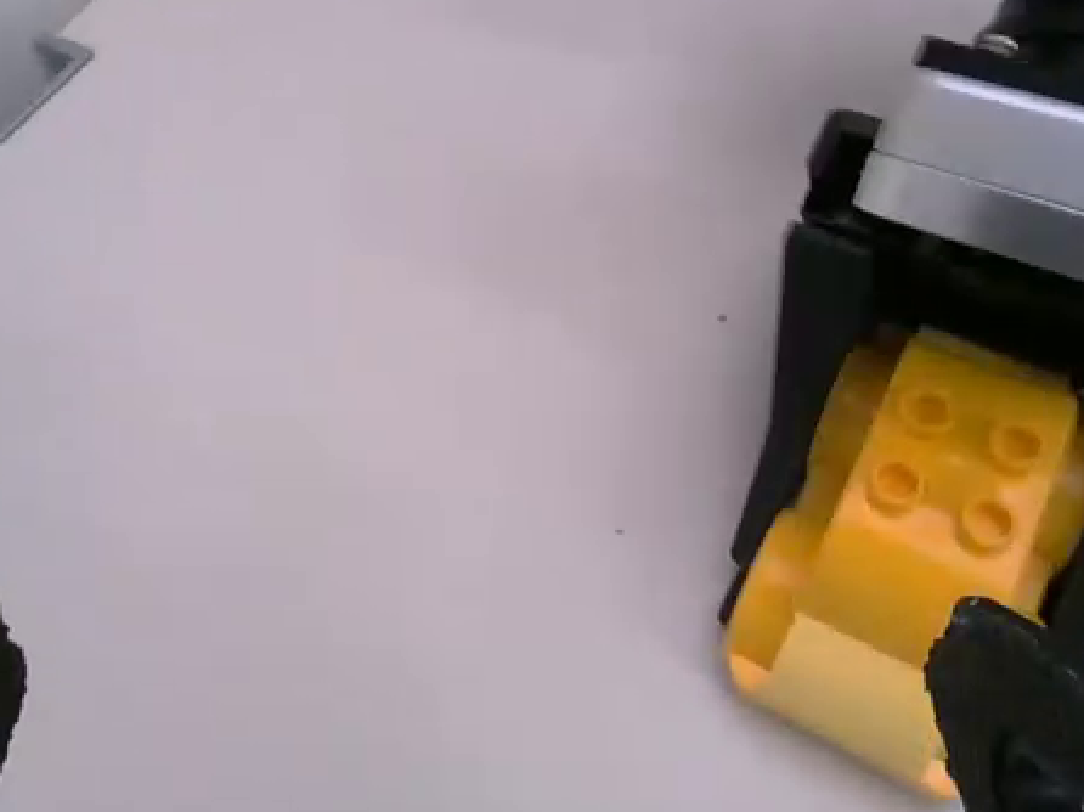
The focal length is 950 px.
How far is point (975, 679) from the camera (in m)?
0.087
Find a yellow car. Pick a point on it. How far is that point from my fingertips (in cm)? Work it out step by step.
Where the fingertips would meet: pixel (470, 648), depth ≈ 9.5 cm
Yellow car: pixel (932, 502), depth ≈ 18.6 cm
Forward = object depth − fingertip depth = 18.6 − 9.5 = 9.1 cm
Right of the fingertips ≈ 9.2 cm
Down from the fingertips ≈ 0.5 cm
Distance = √(forward² + right² + down²) = √(9.1² + 9.2² + 0.5²) = 12.9 cm
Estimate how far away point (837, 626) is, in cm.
18.8
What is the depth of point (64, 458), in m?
0.288
